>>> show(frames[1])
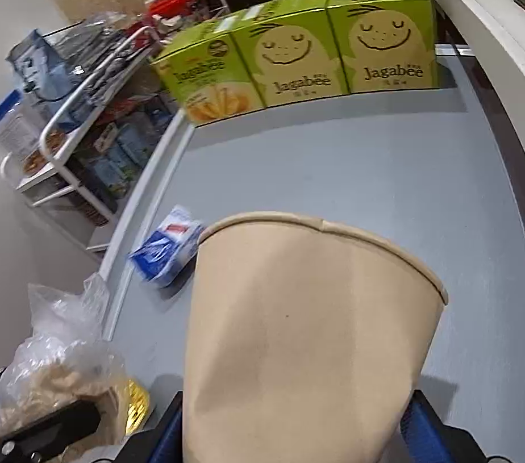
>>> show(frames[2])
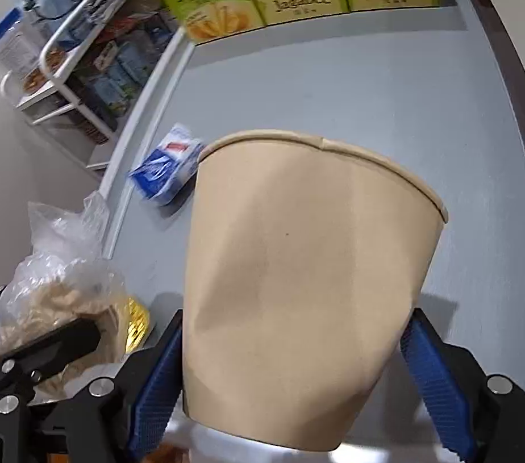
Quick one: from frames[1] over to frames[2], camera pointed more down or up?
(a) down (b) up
(a) down
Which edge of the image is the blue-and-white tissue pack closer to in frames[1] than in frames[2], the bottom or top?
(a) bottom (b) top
(a) bottom
